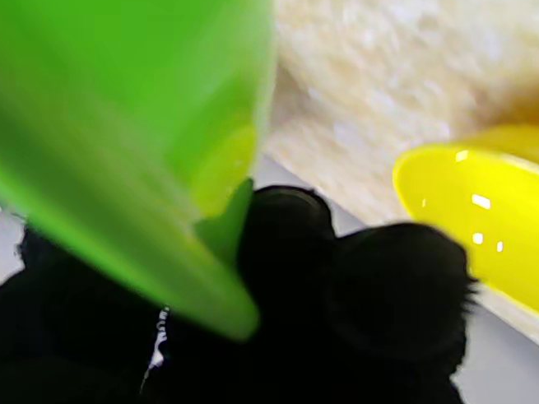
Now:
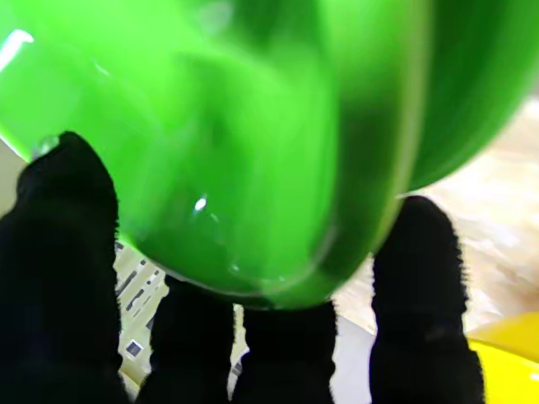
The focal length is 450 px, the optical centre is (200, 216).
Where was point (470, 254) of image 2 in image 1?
[448, 76]
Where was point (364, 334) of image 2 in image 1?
hidden
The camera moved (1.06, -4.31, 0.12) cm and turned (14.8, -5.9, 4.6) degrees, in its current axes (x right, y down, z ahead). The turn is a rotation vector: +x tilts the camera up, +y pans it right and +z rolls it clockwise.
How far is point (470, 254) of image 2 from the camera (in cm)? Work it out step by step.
Match in image 1: (448, 76)
Lens distortion: small
Without the rotation = (448, 76) rotated by (-14.8, 5.9, -4.6) degrees = (489, 171)
Disparity in y = 171 - 254 = -83 px
Pixels from centre = 171 - 216 = -45 px
Depth = (focal length · move down - pixels from centre · move ahead) / disparity = (450 · (-4.31) - (-45) · 0.12) / (-83) = (-1939.5 - (-5.4)) / (-83) = -1934.1 / (-83) = 23.3 cm
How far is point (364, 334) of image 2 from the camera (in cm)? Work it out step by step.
Match in image 1: hidden, so can't triangulate
Estimated depth ≈ 54.7 cm
